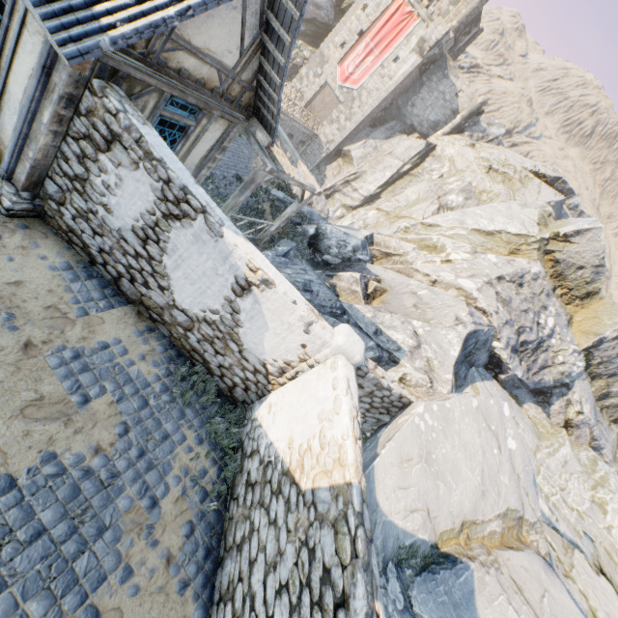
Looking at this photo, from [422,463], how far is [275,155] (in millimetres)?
8725

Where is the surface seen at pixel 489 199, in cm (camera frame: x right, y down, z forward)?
(1555, -947, 2669)

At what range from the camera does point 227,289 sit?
586cm

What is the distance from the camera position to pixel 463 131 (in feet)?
107

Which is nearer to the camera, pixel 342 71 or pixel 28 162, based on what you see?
pixel 28 162

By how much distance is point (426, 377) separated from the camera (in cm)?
864

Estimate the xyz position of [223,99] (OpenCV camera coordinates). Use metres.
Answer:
(-1.91, -4.68, 6.91)

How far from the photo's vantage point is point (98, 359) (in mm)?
5531

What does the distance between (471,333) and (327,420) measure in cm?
786

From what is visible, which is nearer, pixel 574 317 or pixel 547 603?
pixel 547 603

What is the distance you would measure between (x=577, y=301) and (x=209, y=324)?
24827mm

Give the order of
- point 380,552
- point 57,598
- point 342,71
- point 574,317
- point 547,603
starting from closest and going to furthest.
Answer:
point 57,598
point 380,552
point 547,603
point 574,317
point 342,71

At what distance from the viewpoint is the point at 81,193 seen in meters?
5.61

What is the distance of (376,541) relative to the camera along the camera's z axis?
4711 millimetres

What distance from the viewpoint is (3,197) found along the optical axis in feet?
18.1

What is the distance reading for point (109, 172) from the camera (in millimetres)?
5285

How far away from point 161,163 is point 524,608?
8906 millimetres

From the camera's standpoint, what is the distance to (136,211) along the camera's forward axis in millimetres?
5535

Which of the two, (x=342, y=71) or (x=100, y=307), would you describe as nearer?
(x=100, y=307)

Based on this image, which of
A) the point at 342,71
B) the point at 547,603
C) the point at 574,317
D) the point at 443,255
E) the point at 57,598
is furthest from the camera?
the point at 342,71

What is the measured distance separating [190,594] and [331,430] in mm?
3254

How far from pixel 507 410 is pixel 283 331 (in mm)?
6343

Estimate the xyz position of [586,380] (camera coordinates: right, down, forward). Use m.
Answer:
(15.81, 4.10, 17.59)
